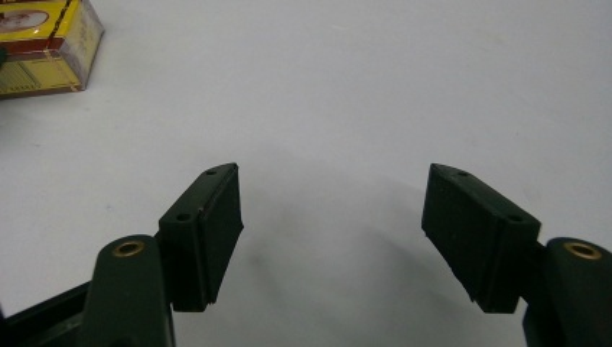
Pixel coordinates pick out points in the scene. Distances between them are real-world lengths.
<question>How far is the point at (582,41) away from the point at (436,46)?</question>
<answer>0.089 m</answer>
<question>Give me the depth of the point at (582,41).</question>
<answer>Roughly 0.187 m.</answer>
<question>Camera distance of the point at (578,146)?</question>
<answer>Roughly 0.140 m from the viewpoint.</answer>
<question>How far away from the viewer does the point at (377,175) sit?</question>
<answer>It's 0.131 m away.</answer>
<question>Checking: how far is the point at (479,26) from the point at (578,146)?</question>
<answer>Somewhere around 0.098 m.</answer>
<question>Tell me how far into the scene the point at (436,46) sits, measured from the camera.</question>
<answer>It's roughly 0.183 m from the lens.</answer>
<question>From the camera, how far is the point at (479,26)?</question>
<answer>Roughly 0.195 m from the viewpoint.</answer>
